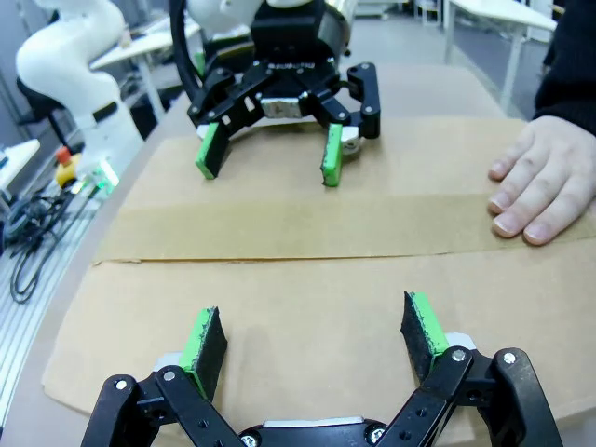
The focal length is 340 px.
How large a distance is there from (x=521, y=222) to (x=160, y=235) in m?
0.227

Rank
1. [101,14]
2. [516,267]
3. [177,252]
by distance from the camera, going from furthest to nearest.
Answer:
[101,14] > [177,252] > [516,267]

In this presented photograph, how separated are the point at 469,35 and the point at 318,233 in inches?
172.14

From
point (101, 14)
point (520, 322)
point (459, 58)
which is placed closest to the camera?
point (520, 322)

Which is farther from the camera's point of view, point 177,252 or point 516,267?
point 177,252

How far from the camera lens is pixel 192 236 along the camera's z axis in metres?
0.210

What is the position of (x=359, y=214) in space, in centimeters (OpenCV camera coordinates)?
(3.7, -1.0, 20.4)

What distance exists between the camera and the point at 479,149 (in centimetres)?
23.3

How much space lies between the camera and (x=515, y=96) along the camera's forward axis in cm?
213.0

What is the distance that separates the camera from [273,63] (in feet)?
0.845

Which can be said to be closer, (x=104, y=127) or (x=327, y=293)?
(x=327, y=293)

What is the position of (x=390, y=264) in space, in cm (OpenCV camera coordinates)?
(4.9, 1.8, 17.6)

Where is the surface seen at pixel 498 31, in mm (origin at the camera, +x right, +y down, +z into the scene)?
(2633, -2622, 3365)

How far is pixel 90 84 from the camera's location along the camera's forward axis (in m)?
0.491

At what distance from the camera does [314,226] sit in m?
0.202

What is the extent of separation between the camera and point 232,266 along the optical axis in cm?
18.9

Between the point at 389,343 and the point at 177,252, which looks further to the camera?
the point at 177,252

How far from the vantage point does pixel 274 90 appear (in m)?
0.247

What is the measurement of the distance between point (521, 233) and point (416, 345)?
0.114 meters

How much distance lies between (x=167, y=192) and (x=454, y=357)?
0.223m

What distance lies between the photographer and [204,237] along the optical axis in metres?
0.208

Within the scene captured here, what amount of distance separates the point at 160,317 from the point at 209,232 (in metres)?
0.063

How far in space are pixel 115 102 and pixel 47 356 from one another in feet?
1.576
